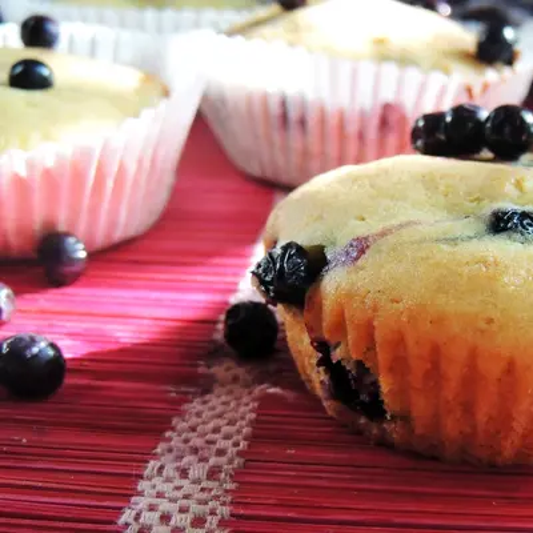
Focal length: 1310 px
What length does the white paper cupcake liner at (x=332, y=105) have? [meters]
Around 0.067 m, longest side.
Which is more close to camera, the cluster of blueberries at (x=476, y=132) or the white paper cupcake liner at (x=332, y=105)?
Should be the cluster of blueberries.
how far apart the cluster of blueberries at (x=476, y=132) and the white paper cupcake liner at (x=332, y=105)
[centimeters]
6.0 cm or so.
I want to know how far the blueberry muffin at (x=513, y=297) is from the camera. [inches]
Approximately 6.8 in.
